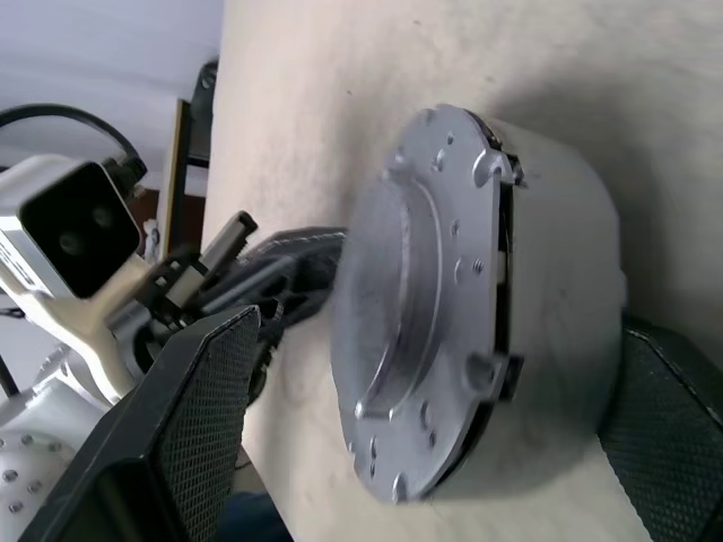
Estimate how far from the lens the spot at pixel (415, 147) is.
10.2 cm
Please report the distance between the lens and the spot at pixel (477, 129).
7.9 cm
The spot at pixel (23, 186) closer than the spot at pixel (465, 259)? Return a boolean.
false
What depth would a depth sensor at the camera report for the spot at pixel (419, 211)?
8.9 cm
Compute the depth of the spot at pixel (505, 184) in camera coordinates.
7.2 cm
